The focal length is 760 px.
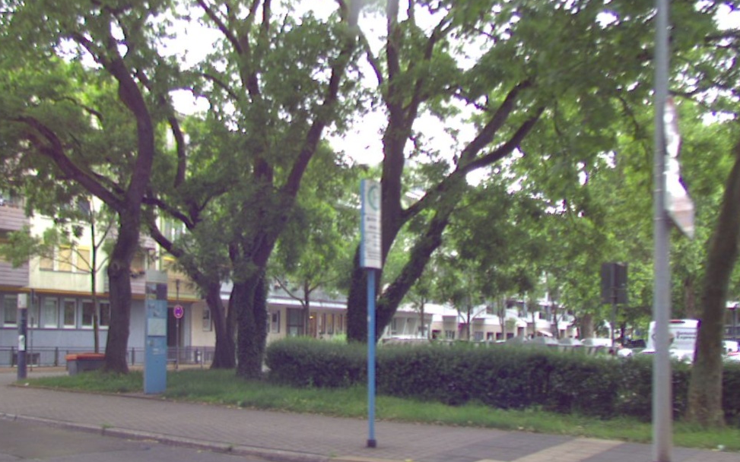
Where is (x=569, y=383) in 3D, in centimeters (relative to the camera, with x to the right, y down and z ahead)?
(366, 279, 1462)

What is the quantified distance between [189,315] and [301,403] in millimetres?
38154

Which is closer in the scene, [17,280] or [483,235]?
[483,235]

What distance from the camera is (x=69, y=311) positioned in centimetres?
4693

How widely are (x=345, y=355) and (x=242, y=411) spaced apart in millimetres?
3309

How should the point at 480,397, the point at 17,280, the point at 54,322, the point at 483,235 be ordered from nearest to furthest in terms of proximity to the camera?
the point at 480,397, the point at 483,235, the point at 17,280, the point at 54,322

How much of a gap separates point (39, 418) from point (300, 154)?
8897 mm

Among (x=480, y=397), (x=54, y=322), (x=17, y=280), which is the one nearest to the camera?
(x=480, y=397)

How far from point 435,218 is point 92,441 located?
1430 centimetres

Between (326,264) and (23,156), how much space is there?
1613 cm

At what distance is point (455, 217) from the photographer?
75.9 ft

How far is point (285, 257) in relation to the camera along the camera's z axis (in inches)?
1088

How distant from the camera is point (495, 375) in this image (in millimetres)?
14686

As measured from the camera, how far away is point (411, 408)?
13379 millimetres

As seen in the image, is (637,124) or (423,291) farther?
(423,291)

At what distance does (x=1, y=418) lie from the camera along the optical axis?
1320 cm

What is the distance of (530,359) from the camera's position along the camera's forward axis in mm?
14579

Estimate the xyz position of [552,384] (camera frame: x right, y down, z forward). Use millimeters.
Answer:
(3332, 2795, 14462)

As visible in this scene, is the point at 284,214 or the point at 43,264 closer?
the point at 284,214

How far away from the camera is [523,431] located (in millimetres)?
11276

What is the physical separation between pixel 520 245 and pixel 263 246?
299 inches

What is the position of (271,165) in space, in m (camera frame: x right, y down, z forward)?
(-2.24, -1.44, 17.24)

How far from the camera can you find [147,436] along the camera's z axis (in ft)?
36.0
